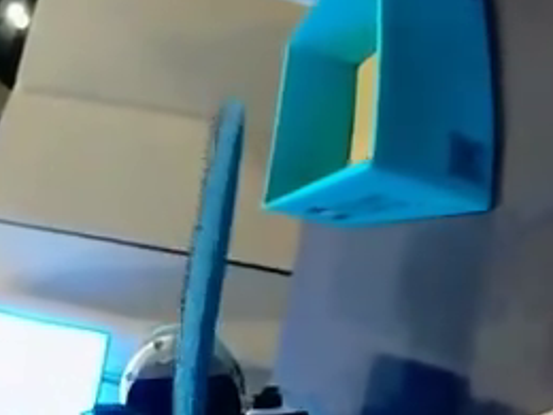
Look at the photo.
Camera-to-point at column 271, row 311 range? About 1.95 meters.
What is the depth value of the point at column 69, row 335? About 1.76 meters.
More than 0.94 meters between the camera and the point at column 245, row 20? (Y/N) Y.
